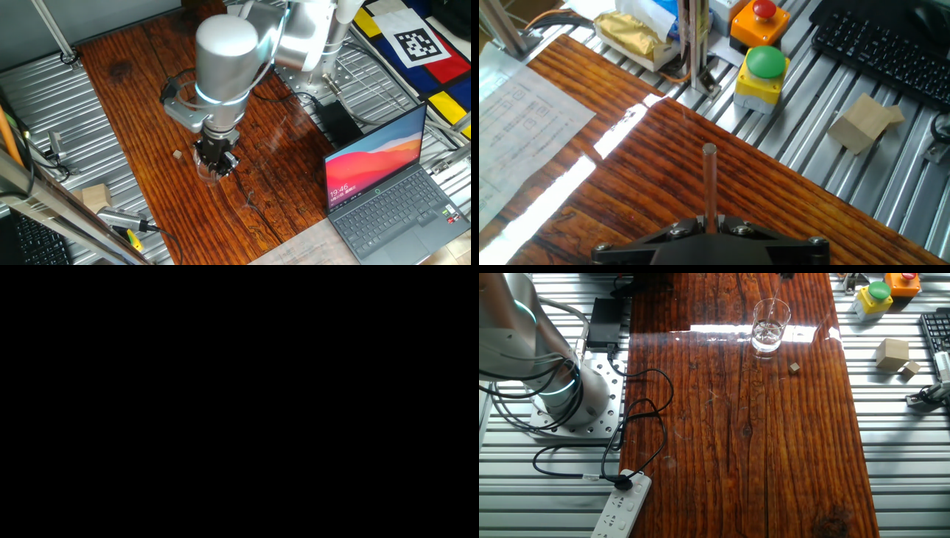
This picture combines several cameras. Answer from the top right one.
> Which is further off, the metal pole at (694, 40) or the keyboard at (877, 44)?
keyboard
